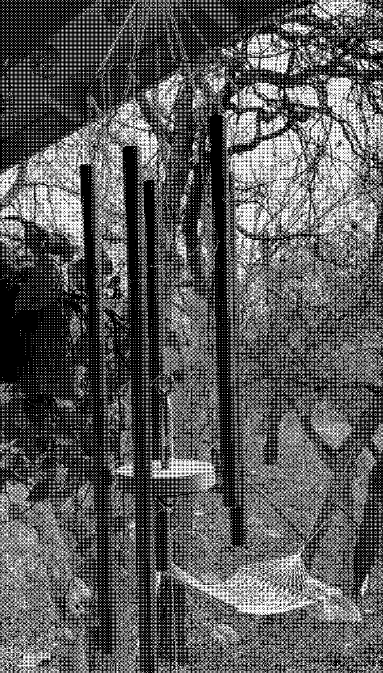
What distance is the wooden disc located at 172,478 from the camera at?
111.6 centimeters
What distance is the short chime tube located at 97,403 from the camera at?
110.6 centimeters
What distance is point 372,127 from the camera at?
109.8 centimeters
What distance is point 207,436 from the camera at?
111.3 centimeters
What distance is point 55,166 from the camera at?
110.8 centimeters
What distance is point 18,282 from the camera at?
110.6 centimeters
